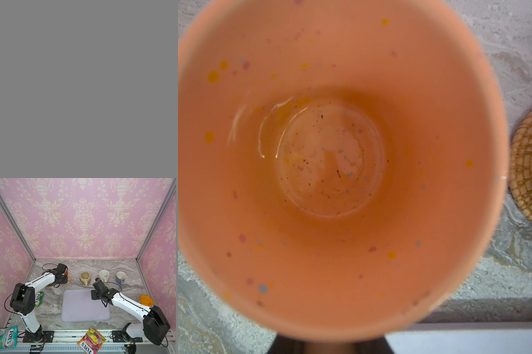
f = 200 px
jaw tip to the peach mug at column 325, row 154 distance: 74 millimetres
